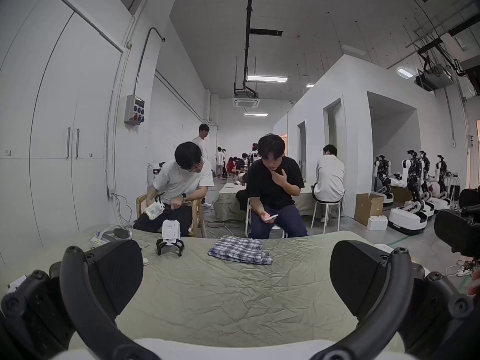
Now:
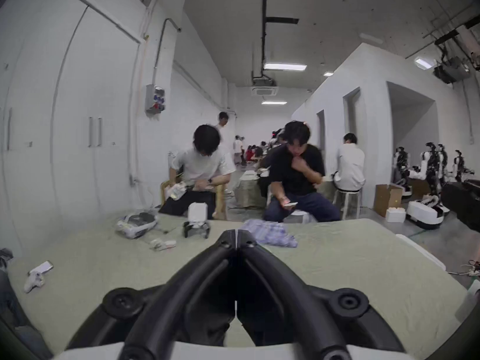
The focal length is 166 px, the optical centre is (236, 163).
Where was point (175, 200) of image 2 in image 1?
[151, 219]
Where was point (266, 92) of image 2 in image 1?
[248, 104]
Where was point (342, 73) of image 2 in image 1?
[323, 84]
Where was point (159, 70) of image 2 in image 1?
[140, 81]
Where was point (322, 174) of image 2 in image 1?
[301, 186]
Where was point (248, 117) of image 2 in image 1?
[229, 128]
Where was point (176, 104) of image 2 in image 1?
[156, 115]
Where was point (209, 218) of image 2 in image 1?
[182, 235]
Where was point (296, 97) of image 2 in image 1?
[277, 109]
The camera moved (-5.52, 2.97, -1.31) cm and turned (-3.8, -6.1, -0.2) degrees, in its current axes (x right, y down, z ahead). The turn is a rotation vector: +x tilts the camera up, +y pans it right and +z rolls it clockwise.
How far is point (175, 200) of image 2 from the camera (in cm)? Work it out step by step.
Same point in image 1: (151, 219)
Lens distortion: too large to triangulate
Estimated depth ≈ 127.0 cm
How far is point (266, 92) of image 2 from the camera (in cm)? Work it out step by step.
Same point in image 1: (248, 104)
Lens distortion: too large to triangulate
Estimated depth ≈ 617.6 cm
